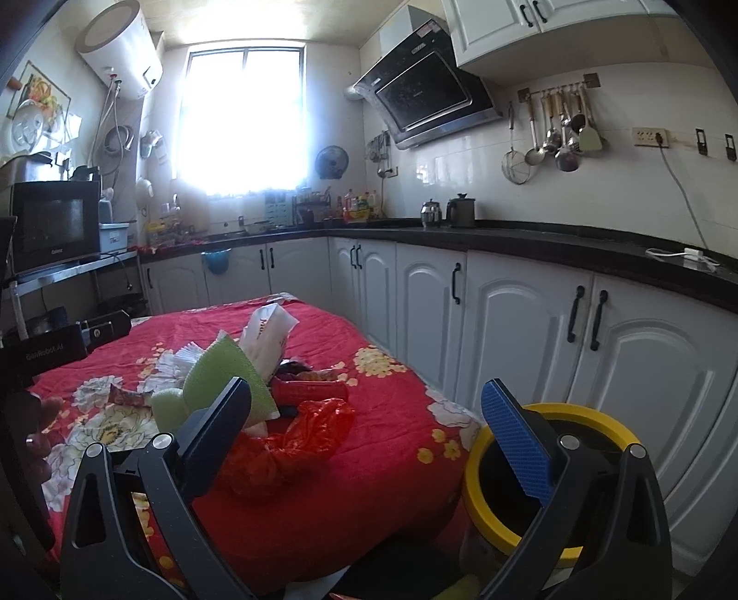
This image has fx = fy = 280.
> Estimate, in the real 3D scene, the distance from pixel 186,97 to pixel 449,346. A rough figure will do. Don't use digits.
Two hundred seventy-six centimetres
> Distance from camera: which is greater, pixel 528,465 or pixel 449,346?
Pixel 449,346
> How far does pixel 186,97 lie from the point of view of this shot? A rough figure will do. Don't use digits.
One hundred fifty-eight centimetres
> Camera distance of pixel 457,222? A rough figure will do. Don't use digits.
One hundred thirty-two centimetres
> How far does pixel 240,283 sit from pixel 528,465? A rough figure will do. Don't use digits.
One hundred seventy-eight centimetres
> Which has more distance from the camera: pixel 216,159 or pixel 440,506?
Pixel 216,159
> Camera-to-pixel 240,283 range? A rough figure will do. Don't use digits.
One hundred sixty-three centimetres
